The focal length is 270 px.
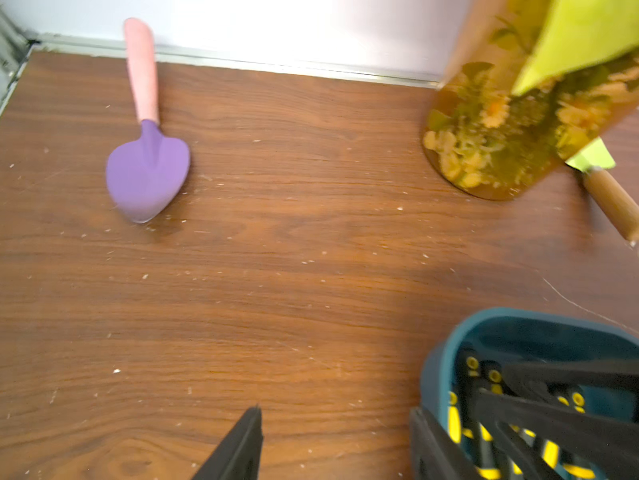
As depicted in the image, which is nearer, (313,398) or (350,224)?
(313,398)

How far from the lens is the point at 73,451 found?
0.183 meters

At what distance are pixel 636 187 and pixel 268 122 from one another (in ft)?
1.460

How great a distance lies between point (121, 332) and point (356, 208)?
224 millimetres

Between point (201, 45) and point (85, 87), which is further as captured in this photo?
point (201, 45)

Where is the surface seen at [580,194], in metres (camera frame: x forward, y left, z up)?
(0.302, -0.303, 0.049)

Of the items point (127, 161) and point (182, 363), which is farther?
point (127, 161)

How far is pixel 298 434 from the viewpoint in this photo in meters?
0.192

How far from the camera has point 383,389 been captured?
208 mm

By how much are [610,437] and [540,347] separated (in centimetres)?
12.4

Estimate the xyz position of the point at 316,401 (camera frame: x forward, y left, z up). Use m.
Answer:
(0.202, 0.002, -0.117)

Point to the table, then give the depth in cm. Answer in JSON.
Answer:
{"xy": [281, 291], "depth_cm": 23.6}

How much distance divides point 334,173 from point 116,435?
0.271 metres

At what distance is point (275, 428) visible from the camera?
193 millimetres

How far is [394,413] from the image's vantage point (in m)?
0.201

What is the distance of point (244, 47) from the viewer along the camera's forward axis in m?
0.359

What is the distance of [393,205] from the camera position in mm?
280

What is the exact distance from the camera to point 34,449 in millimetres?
182
